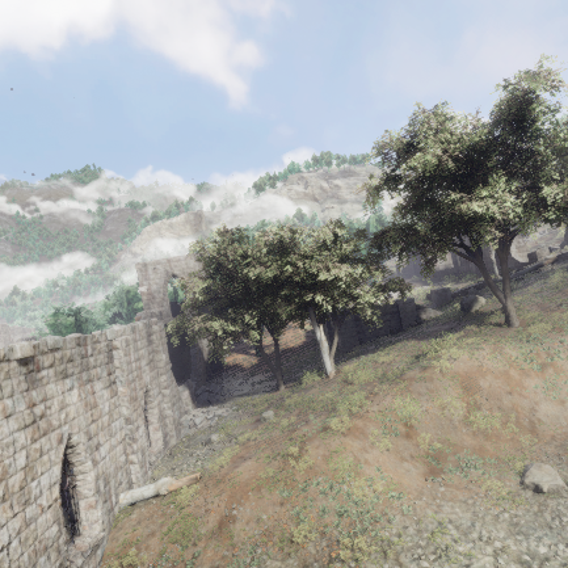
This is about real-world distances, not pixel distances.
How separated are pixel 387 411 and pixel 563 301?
1380cm

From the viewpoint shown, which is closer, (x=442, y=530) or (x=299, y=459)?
(x=442, y=530)

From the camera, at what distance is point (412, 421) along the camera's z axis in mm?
15717

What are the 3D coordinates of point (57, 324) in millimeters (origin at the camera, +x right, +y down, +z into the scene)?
(-18594, 3370, 34999)

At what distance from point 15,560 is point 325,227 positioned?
61.5ft

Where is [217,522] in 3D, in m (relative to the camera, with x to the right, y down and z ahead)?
(-1.99, 7.20, 12.74)

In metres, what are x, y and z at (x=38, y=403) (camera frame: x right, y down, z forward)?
(-6.26, 3.07, 10.93)

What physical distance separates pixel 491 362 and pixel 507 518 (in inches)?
278

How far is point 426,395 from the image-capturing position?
17.0 m

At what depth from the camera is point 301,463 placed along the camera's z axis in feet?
45.0

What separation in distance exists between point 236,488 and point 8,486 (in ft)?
21.6

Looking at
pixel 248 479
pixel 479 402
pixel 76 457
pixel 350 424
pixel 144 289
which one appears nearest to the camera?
pixel 76 457

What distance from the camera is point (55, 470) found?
1099 cm

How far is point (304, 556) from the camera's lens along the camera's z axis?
11.4 metres

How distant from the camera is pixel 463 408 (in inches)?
647

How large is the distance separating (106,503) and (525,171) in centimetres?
2308

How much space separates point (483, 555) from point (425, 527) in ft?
5.06

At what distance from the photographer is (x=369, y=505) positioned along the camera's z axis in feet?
40.7

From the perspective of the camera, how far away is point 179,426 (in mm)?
22511

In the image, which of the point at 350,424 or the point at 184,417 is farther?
the point at 184,417

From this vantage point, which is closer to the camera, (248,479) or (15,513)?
(15,513)

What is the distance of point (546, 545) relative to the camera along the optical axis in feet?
36.5

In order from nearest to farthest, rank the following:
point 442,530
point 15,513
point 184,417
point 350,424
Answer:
point 15,513 < point 442,530 < point 350,424 < point 184,417
